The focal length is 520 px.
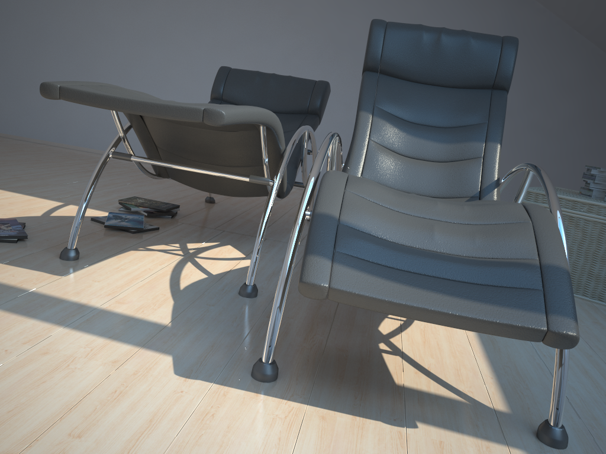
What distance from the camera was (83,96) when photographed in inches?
65.0

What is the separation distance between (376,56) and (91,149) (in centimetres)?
393

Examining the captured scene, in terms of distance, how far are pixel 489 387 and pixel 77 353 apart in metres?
1.19

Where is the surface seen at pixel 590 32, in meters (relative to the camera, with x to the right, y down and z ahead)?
(2.43, -1.64, 4.43)

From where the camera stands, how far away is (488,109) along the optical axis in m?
2.49

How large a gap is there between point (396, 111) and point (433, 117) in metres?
0.18

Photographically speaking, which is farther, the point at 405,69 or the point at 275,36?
the point at 275,36

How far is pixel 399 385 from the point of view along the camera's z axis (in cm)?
151

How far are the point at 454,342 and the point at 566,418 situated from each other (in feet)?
1.57

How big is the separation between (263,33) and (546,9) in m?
2.56

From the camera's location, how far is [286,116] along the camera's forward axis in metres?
3.26

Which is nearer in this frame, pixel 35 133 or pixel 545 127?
pixel 545 127

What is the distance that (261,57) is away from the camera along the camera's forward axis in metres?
5.09

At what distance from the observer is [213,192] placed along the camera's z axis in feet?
8.81

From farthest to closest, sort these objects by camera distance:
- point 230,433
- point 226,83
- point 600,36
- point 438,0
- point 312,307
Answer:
point 438,0, point 600,36, point 226,83, point 312,307, point 230,433

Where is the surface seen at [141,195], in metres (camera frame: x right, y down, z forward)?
(-1.14, -0.22, 3.69)

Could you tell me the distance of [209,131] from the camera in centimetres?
221

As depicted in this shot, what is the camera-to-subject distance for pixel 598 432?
1420mm

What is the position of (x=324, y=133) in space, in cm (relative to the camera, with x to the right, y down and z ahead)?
(21, -91, 512)

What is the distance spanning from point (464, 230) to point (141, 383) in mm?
944

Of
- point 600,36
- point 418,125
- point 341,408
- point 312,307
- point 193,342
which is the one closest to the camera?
point 341,408

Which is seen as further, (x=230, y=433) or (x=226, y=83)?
(x=226, y=83)

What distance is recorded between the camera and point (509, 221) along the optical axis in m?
1.49
